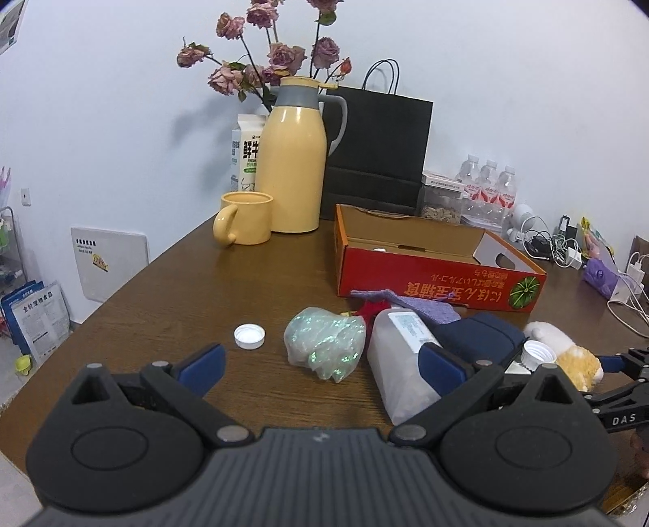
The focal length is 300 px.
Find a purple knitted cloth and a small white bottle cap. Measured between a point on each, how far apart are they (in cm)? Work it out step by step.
Purple knitted cloth: at (447, 313), depth ≈ 36.0 cm
Small white bottle cap: at (248, 335), depth ≈ 28.5 cm
Difference in the image plane ≈ 23.0 cm
Depth difference = 36.0 - 28.5 = 7.5 cm
Straight-line distance = √(difference in the image plane² + depth difference²) = √(23.0² + 7.5²) = 24.2 cm
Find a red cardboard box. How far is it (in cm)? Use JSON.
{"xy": [426, 258], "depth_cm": 36.2}
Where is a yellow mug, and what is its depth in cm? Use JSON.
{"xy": [242, 222], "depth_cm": 49.6}
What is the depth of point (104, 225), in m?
0.90
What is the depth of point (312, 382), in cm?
25.1
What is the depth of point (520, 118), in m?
0.66
